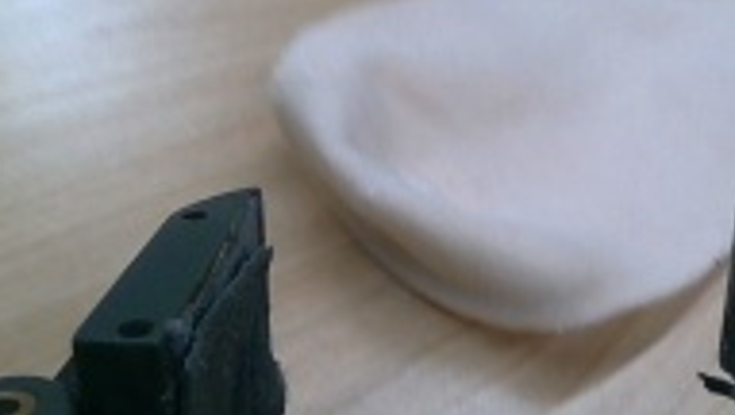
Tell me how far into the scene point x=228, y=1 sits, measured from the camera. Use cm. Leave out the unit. 18.3
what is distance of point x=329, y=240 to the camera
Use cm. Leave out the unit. 14.4
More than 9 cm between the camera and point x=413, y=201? yes
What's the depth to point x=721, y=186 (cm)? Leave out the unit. 15.8
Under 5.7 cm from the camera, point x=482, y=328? no
